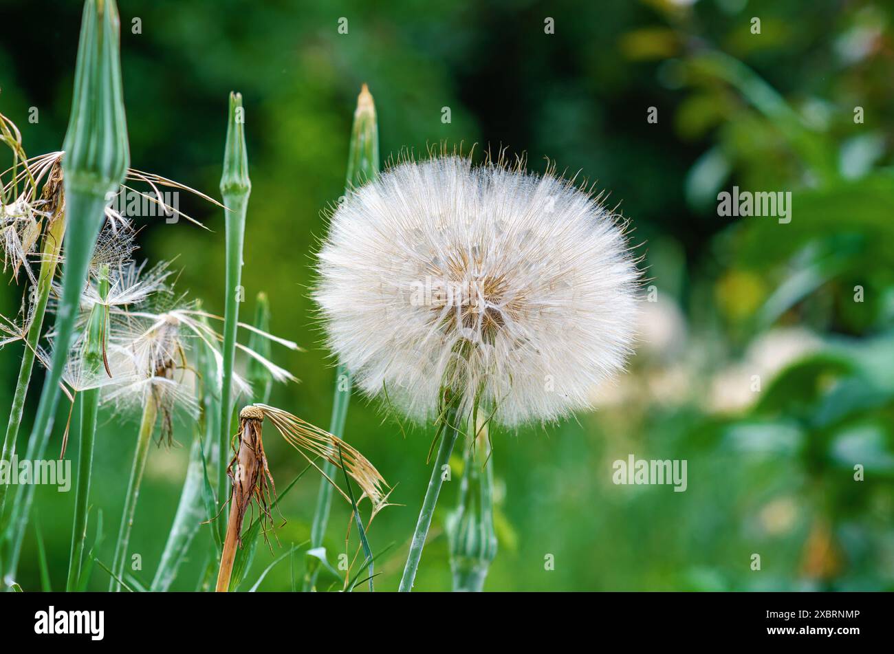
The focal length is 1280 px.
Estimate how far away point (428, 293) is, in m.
0.378
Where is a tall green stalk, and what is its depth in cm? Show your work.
Location: (343, 377)
Edges: (311, 588), (365, 84)
Apparent span = √((365 − 311)² + (588 − 84)²) = 507 px
True span ≈ 15.9 cm
Depth = focal length × true span ÷ apparent span = 1280 × 15.9 ÷ 507 = 40.1 cm
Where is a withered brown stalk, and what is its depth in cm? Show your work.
Location: (245, 487)
Edges: (225, 591), (259, 408)
Apparent span = √((259 − 225)² + (591 − 408)²) = 186 px
True span ≈ 4.9 cm
Depth = focal length × true span ÷ apparent span = 1280 × 4.9 ÷ 186 = 33.7 cm
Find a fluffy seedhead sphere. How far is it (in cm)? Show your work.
Location: (477, 290)
Edges: (319, 266), (635, 314)
Apparent span = √((635 − 319)² + (314 − 266)²) = 320 px
True span ≈ 9.5 cm
Depth = focal length × true span ÷ apparent span = 1280 × 9.5 ÷ 320 = 38.0 cm
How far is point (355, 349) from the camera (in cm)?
37.7
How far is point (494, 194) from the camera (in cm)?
38.6
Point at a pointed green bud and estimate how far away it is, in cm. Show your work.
Location: (235, 152)
Edges: (235, 194), (236, 93)
Apparent span = √((236 − 235)² + (194 − 93)²) = 101 px
True span ≈ 2.8 cm
Depth = focal length × true span ÷ apparent span = 1280 × 2.8 ÷ 101 = 35.5 cm
